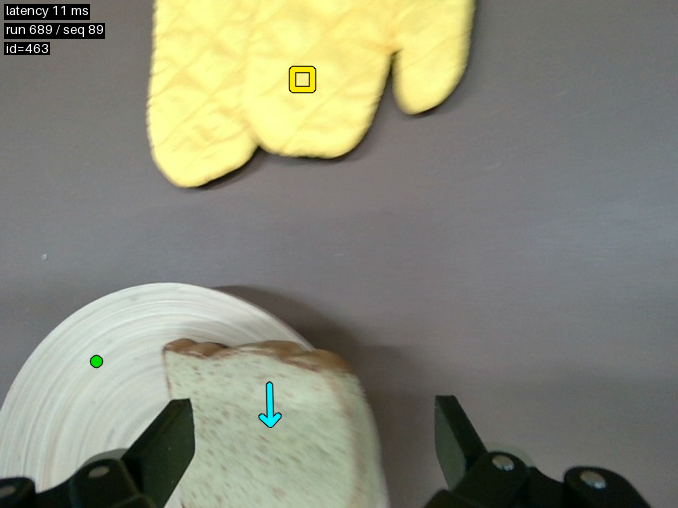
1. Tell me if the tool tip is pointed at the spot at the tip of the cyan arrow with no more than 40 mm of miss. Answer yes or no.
No
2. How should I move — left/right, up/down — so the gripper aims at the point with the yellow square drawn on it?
15 mm to the left, 166 mm up
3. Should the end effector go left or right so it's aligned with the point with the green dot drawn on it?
Left
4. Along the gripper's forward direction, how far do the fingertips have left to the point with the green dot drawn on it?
130 mm
